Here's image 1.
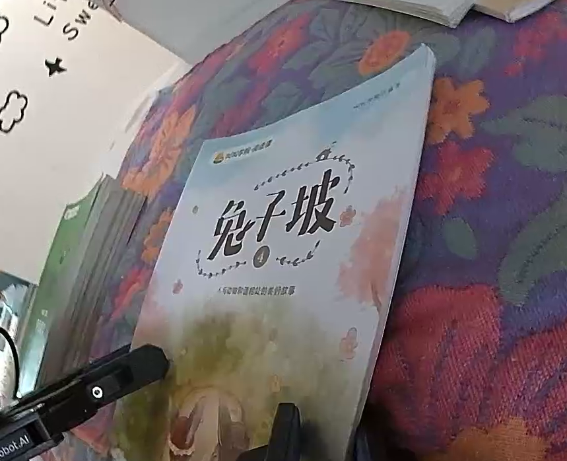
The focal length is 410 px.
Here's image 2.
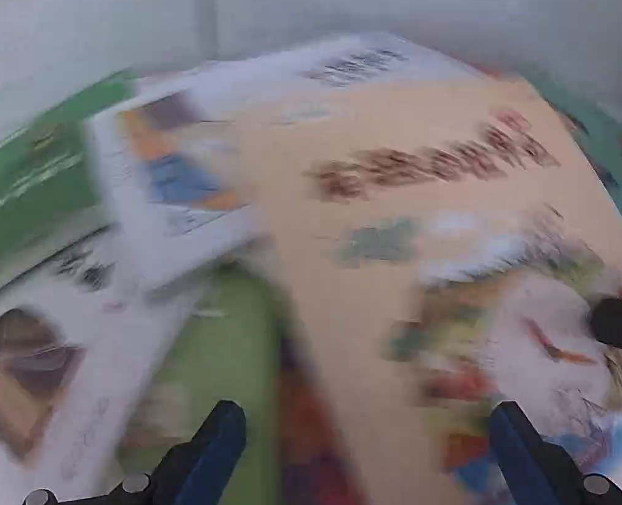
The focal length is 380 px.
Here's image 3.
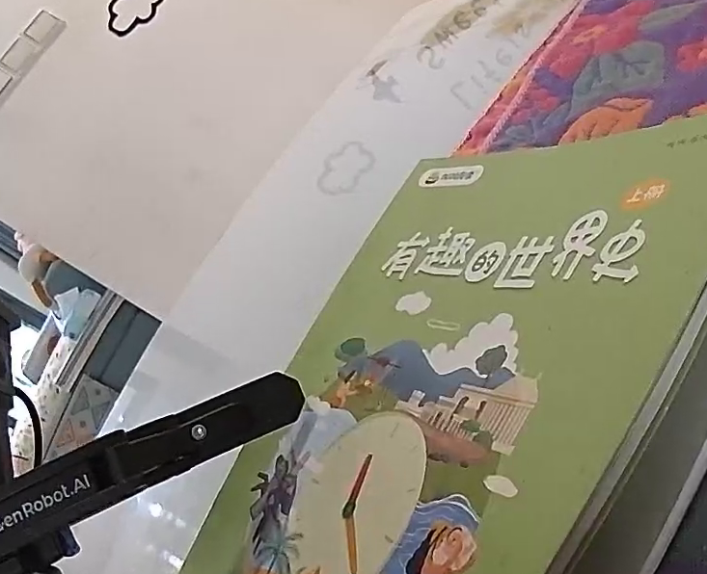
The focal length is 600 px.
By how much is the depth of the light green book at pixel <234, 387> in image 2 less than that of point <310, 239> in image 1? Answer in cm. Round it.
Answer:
4cm.
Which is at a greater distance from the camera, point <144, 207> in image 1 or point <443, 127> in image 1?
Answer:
Point <144, 207> in image 1.
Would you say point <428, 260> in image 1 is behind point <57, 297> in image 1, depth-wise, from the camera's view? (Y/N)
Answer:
N.
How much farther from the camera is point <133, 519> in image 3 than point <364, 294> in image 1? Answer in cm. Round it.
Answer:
24cm.
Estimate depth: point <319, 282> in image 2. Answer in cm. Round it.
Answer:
14cm.
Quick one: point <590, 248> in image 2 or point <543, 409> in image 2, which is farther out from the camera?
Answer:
Point <590, 248> in image 2.
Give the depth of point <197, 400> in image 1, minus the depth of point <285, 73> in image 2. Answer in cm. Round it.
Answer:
-7cm.
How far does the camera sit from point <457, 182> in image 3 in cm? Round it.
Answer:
22cm.
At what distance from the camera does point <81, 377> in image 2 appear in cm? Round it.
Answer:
13cm.
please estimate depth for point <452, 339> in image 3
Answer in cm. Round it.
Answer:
16cm.
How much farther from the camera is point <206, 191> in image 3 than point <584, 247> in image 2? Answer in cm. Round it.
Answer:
132cm.
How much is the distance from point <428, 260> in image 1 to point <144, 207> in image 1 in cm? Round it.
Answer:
29cm.
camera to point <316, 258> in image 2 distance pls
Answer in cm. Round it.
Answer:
14cm.
